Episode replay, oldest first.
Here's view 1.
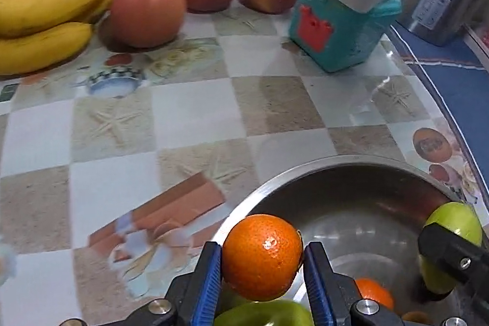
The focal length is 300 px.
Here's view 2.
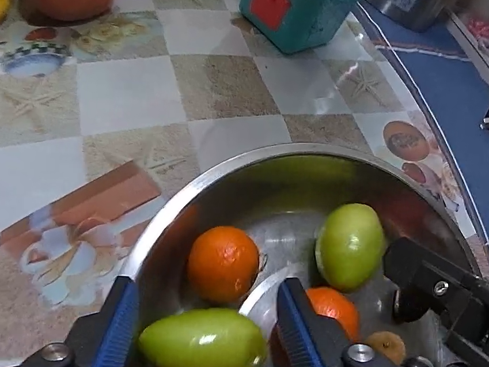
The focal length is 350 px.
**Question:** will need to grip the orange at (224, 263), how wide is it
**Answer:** 3.4cm

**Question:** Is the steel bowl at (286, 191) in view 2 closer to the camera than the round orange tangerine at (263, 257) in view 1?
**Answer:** No

